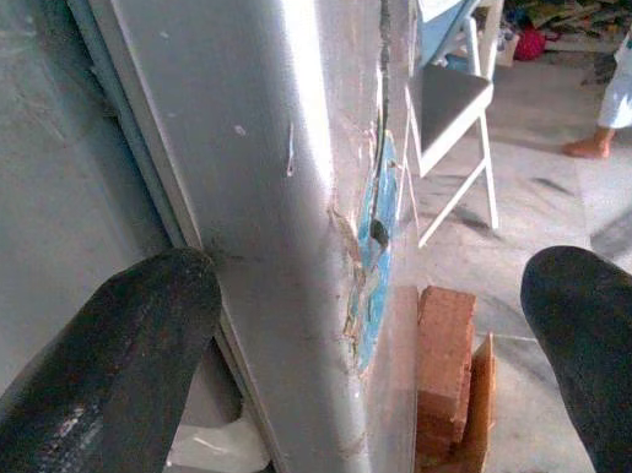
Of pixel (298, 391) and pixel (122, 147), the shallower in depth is pixel (122, 147).
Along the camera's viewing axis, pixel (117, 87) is eight centimetres out.
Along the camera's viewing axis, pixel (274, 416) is fourteen centimetres out.
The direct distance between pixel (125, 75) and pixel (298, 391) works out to eight centimetres.
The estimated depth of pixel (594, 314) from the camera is eight centimetres.
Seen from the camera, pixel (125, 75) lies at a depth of eight centimetres.
